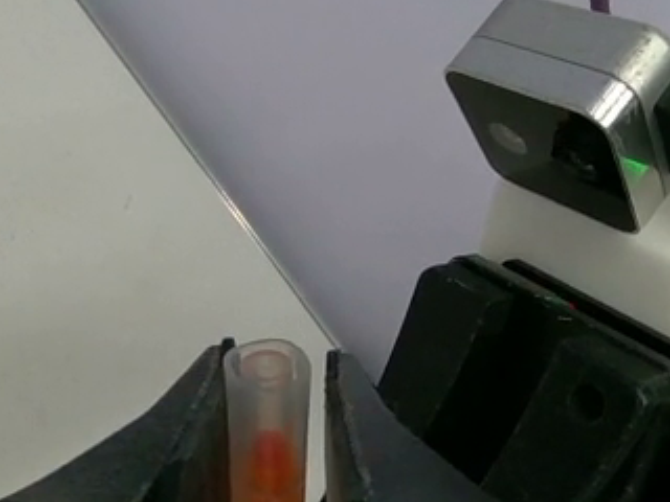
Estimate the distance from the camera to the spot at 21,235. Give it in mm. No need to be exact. It's roughly 603 millimeters from the lens.
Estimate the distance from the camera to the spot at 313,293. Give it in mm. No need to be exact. About 886 millimeters from the camera.
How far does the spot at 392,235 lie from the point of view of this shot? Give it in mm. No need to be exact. Roughly 831 millimeters from the viewpoint.
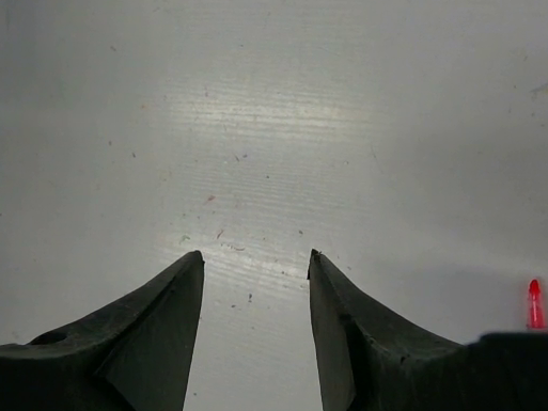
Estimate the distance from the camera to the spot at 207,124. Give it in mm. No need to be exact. It's roughly 309 millimeters from the lens.
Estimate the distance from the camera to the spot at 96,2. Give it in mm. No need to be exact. About 339 millimeters from the camera.
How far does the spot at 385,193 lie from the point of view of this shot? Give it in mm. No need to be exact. Roughly 266 millimeters from the viewpoint.
